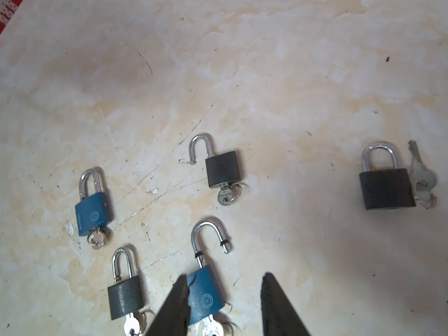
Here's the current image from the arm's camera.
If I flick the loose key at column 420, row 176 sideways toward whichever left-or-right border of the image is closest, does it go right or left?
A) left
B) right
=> B
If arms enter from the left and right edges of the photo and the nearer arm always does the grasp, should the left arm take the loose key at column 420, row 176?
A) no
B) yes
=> A
